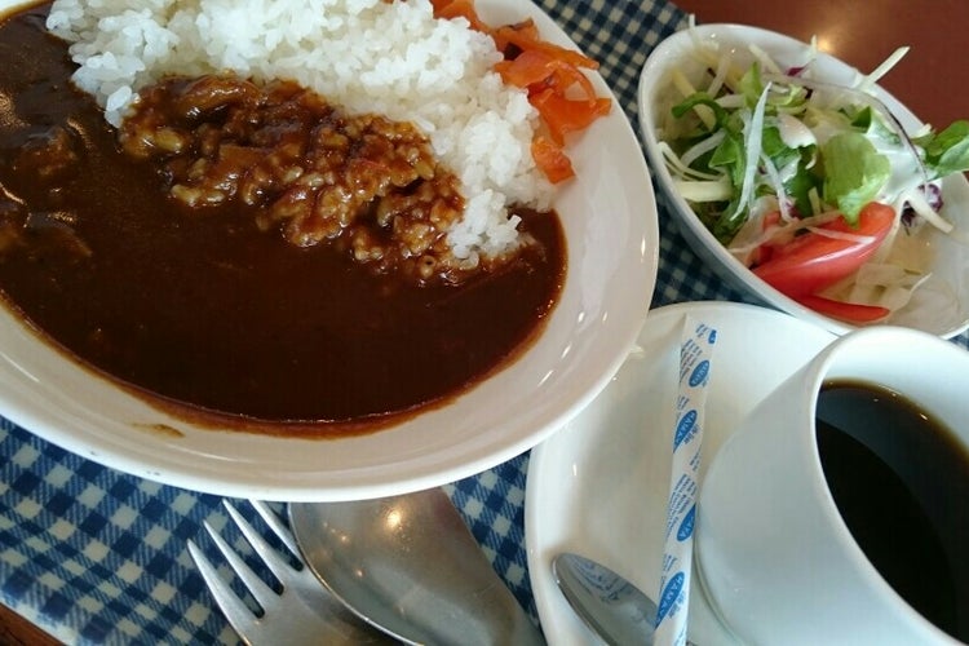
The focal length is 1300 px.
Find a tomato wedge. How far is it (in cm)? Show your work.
Location: (827, 253)
Endpoints: (768, 283), (894, 217)
Size in pixels = √((894 - 768)² + (283 - 217)²) = 142 px
Actual size ≈ 5.1 cm
Distance from the camera = focal length × actual size / size in pixels = 1300 × 5.1 / 142 = 46.7 cm
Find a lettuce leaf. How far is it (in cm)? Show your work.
Location: (853, 172)
Endpoints: (852, 132), (854, 224)
Size in pixels = √((854 - 852)² + (224 - 132)²) = 92 px
Actual size ≈ 3.3 cm
Distance from the camera = focal length × actual size / size in pixels = 1300 × 3.3 / 92 = 46.6 cm
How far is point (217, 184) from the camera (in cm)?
40.7
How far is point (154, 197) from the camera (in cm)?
40.4
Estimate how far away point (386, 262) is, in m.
0.413
